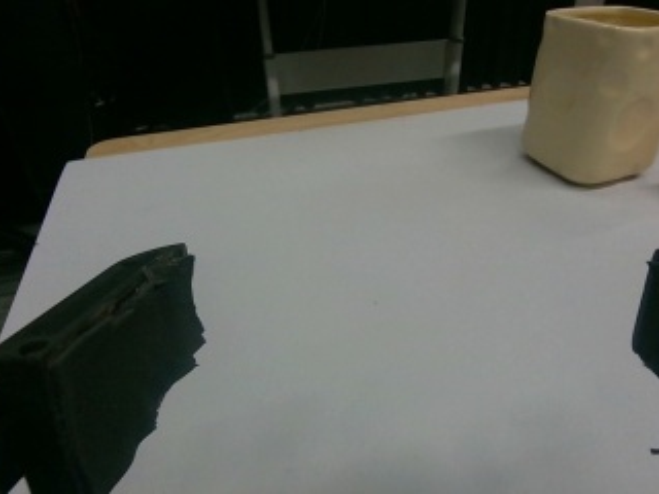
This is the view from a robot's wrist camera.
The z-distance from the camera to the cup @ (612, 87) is 0.271 m.
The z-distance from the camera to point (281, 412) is 0.186 m.
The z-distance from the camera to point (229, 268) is 0.265 m.
